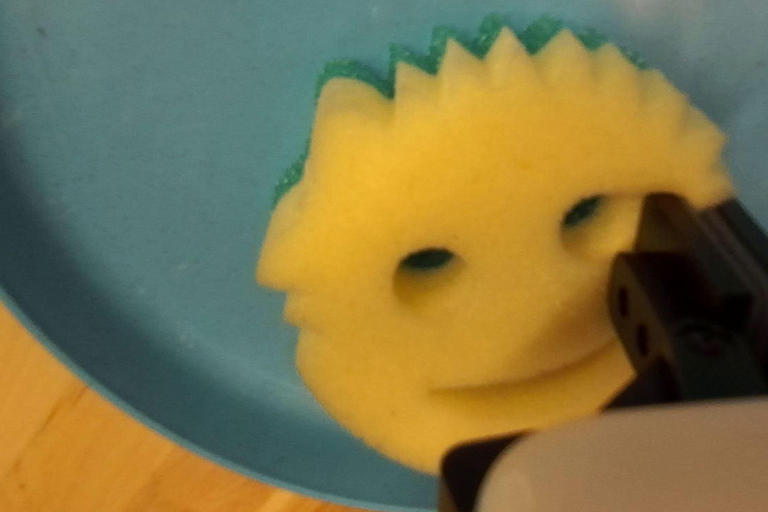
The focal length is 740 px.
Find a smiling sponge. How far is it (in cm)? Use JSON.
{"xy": [467, 185], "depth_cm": 14.3}
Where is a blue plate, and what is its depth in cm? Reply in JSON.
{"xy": [102, 29], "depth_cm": 15.7}
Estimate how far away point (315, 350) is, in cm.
16.2
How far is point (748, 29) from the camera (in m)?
0.17
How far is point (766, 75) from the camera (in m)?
0.17
